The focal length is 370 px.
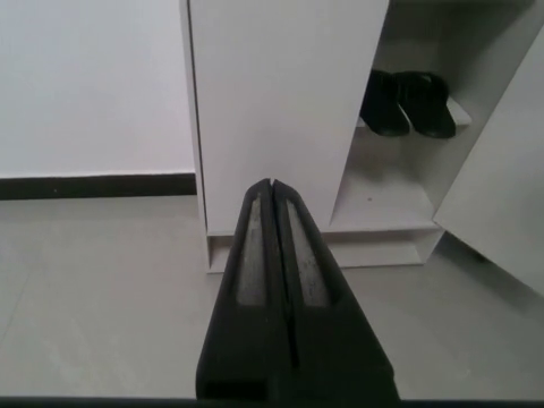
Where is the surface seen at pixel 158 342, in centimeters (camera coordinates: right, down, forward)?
(-25.6, 31.1, 80.5)

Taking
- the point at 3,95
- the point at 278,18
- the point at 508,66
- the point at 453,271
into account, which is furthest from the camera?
the point at 453,271

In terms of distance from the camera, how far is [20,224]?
99.2cm

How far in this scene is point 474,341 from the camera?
89.0cm

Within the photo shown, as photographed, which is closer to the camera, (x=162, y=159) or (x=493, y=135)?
(x=493, y=135)

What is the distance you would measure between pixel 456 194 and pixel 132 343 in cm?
78.3

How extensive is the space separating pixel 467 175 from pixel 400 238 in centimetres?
28.9

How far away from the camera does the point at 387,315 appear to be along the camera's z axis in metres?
0.916

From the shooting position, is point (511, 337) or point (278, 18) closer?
point (278, 18)

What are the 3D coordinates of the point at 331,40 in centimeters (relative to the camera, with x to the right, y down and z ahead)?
(8.5, -23.9, 55.3)

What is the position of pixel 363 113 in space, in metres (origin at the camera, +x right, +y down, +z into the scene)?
(0.182, -0.181, 0.769)

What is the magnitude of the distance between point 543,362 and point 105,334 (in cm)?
98.5

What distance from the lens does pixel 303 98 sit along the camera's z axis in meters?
0.611

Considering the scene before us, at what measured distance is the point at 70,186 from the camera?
1038 mm

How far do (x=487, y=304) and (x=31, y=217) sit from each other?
4.103ft

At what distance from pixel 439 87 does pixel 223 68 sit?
48.7 centimetres

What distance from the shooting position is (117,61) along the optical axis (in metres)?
0.826

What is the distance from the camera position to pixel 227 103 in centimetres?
59.4

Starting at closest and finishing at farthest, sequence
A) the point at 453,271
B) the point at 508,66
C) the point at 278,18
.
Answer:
the point at 278,18, the point at 508,66, the point at 453,271

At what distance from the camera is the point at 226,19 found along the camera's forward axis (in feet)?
1.655

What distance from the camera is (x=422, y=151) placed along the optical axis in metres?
0.987

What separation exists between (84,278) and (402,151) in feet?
3.025

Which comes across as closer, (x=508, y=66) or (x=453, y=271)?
(x=508, y=66)
